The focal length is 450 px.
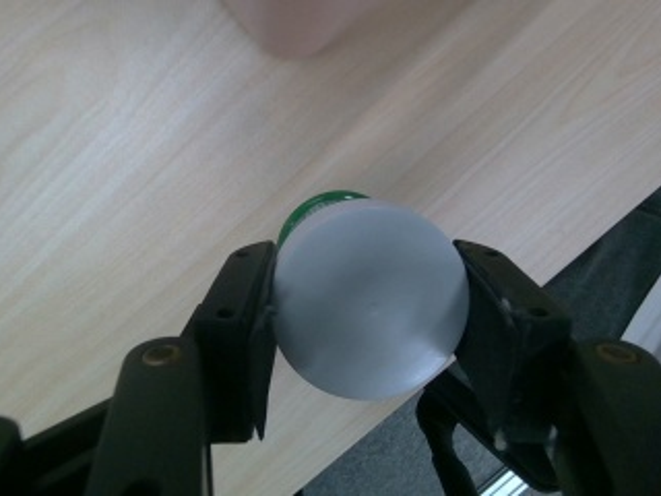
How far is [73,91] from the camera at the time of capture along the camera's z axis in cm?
20.1

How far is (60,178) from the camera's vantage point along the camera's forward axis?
0.209m

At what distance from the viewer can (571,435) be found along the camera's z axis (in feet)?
0.232

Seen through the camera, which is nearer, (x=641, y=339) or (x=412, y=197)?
(x=412, y=197)

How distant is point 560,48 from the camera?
235 millimetres

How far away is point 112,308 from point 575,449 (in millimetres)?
219

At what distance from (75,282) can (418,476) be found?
3.690ft

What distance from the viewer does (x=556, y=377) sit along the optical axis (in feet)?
0.246

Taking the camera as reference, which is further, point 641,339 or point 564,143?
point 641,339

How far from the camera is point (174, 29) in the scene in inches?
7.94

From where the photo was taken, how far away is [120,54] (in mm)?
200

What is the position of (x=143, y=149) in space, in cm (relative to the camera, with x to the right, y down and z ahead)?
(-9.0, -4.7, 21.2)

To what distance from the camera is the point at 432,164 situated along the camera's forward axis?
23.8 cm

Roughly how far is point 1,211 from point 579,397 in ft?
0.798

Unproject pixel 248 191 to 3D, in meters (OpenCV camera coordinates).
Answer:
(-0.041, -0.029, 0.226)

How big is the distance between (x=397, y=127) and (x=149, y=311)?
0.525ft

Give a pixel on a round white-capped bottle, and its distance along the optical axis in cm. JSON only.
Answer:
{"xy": [368, 300], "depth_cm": 9.0}

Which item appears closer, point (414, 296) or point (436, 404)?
point (414, 296)
